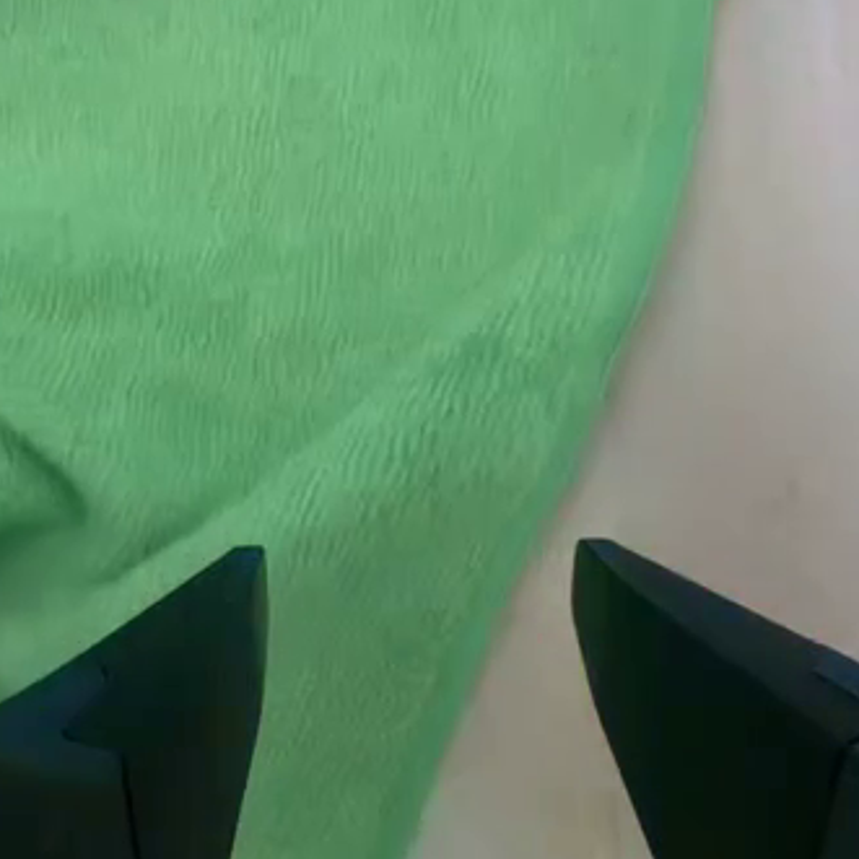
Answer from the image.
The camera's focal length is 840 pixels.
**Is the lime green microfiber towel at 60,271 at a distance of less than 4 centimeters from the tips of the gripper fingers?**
no

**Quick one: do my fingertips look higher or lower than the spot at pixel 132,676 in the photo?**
higher

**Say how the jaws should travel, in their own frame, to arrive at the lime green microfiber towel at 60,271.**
6.0 centimeters left, 3.1 centimeters up, 5.6 centimeters forward

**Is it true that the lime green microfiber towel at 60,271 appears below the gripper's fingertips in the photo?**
no

